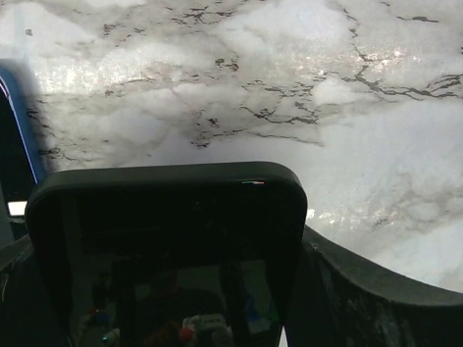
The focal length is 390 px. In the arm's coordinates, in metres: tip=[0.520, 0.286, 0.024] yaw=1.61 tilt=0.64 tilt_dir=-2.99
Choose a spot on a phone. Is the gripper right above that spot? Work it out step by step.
Phone: pixel (168, 277)
Going straight down, the gripper lands at: (176, 218)
Offset right in the image ≈ 0.003 m
Offset up in the image ≈ -0.003 m
Image right, in the arm's axes = (cos(yaw), sin(yaw)) = (cos(1.61), sin(1.61)) = (-0.039, 0.999)
Image up, in the arm's axes = (-sin(yaw), cos(yaw)) = (-0.999, -0.039)
Move = offset right * image right + offset up * image up = 0.003 * (-0.039, 0.999) + (-0.003) * (-0.999, -0.039) = (0.003, 0.003) m
Goal = tip + move = (0.520, 0.286) + (0.003, 0.003) = (0.523, 0.289) m
Length of the move = sqrt(0.003^2 + 0.003^2) = 0.004 m
Lined up (within 0.02 m)? 0.004 < 0.02, so yes
